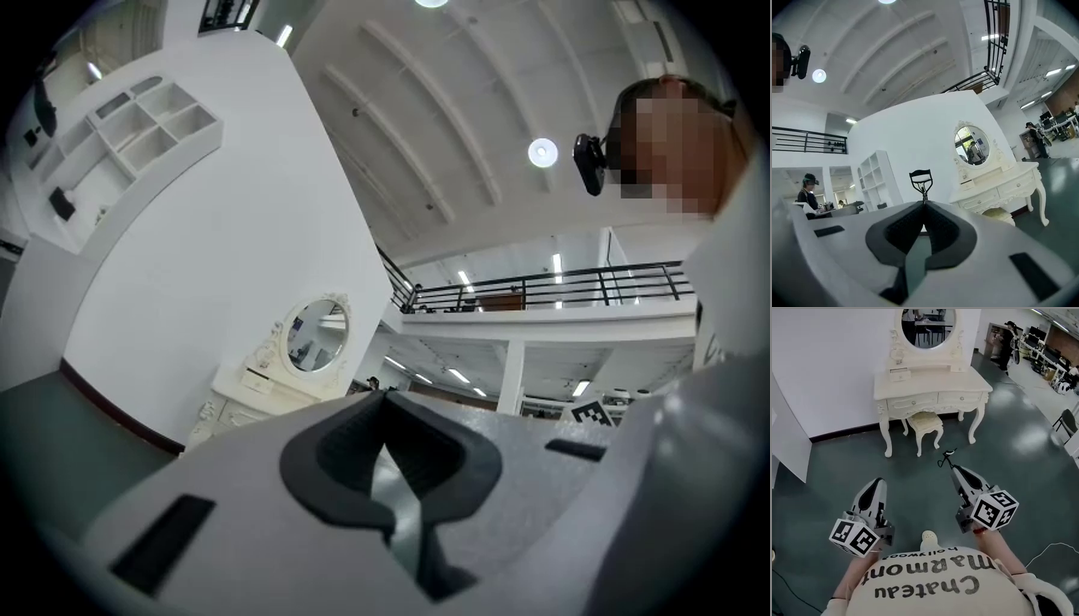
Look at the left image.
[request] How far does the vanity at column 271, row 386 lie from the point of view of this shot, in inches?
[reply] Somewhere near 34.8 inches.
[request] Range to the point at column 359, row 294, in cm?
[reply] Roughly 161.6 centimeters from the viewpoint.
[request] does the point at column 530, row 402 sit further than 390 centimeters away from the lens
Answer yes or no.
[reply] no
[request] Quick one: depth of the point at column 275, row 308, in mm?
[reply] About 1133 millimeters.
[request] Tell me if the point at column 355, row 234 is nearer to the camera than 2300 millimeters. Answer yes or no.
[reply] yes
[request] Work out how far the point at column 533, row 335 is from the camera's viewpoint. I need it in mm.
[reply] Around 2173 millimeters.
